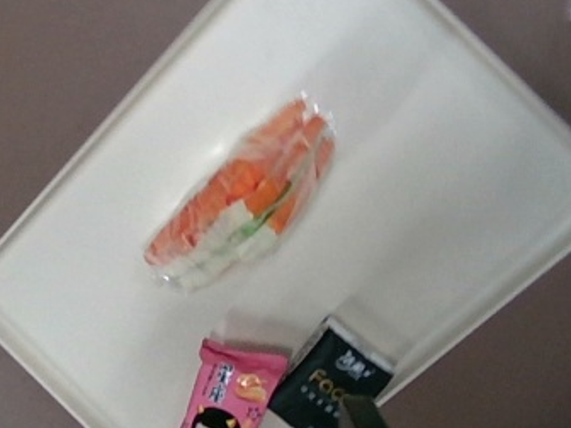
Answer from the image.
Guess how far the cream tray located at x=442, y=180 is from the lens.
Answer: 431 mm
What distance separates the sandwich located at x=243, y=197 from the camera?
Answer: 345 mm
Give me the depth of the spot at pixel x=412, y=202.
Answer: 435 mm
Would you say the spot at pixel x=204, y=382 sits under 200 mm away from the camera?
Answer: no
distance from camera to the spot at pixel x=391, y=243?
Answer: 442 mm
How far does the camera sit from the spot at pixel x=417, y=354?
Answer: 456 mm
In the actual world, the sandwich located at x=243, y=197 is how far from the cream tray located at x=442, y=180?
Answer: 148 mm
